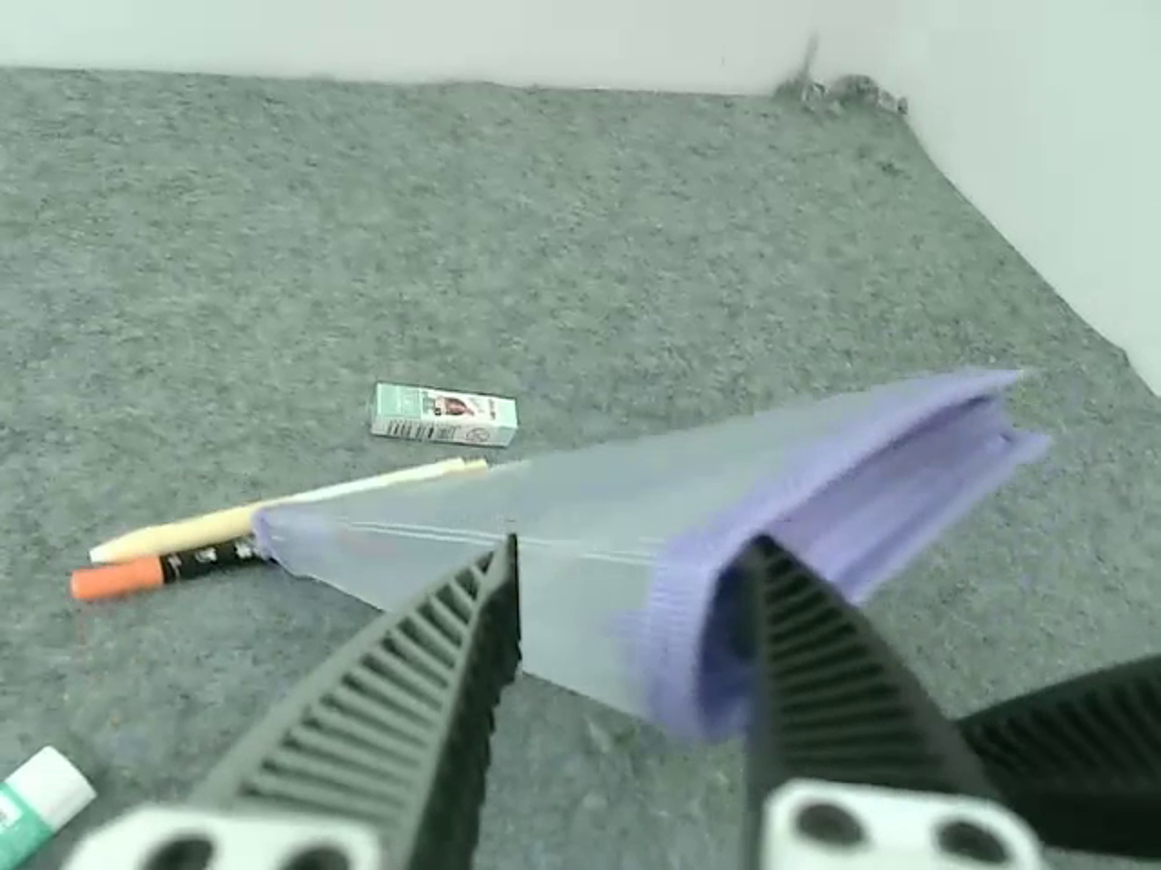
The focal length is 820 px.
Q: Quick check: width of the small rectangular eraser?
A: It's about 0.021 metres across.
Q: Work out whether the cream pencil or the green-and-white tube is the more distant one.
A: The cream pencil, by depth.
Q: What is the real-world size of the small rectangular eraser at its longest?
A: Approximately 0.060 metres.
